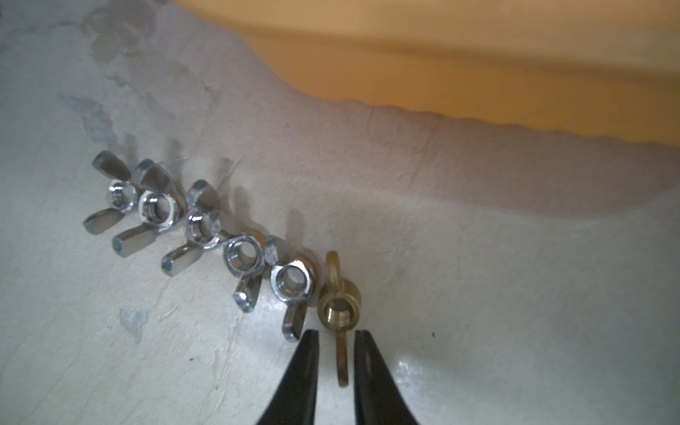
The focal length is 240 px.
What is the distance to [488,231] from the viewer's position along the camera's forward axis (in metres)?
0.104

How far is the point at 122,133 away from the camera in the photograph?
0.121 meters

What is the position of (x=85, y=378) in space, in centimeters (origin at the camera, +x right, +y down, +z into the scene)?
(-13.3, 8.4, 12.7)

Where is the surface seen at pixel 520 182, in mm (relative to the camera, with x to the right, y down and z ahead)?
(79, -11, 102)

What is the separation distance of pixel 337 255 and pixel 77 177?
5.54 inches

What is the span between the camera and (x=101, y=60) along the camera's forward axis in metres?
0.121

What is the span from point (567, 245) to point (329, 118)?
0.115 m

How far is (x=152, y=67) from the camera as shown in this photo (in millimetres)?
118

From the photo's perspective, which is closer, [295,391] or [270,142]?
[295,391]

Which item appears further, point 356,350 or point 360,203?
point 360,203

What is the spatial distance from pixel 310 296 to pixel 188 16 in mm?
139

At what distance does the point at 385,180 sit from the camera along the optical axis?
108 mm

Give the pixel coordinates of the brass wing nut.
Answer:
[340,307]

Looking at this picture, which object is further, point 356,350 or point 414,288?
point 414,288

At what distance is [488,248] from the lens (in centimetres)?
10.5

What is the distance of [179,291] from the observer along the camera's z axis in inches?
4.75

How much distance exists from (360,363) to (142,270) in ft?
0.386

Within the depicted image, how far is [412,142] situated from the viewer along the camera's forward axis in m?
0.106
